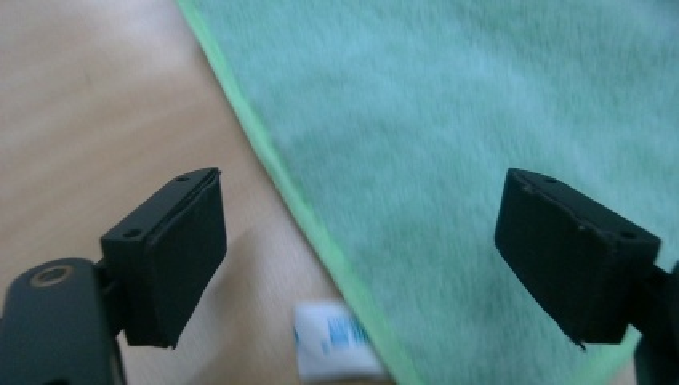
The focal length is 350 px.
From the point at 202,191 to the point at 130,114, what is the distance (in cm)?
8.2

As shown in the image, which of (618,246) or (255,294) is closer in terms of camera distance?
(618,246)

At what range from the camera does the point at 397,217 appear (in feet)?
0.406

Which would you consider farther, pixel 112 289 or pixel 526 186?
pixel 526 186

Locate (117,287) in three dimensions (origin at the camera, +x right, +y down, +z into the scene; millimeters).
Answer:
(-40, 17, 63)

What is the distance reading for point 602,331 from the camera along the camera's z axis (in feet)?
0.218

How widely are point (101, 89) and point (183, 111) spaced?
0.037 metres

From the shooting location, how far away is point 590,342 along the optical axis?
68mm

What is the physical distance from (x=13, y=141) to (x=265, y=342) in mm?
121

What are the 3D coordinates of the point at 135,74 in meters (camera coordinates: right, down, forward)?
(-0.087, -0.050, 0.146)

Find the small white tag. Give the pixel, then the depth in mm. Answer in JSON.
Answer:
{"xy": [337, 340], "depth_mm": 105}

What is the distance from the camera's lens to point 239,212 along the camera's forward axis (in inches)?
4.78

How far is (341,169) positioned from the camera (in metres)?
0.131

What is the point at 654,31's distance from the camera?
0.538ft

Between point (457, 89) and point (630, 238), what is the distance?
0.103 m

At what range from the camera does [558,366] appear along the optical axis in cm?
10.5

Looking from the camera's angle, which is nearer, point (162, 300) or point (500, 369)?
point (162, 300)

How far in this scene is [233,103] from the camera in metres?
0.142
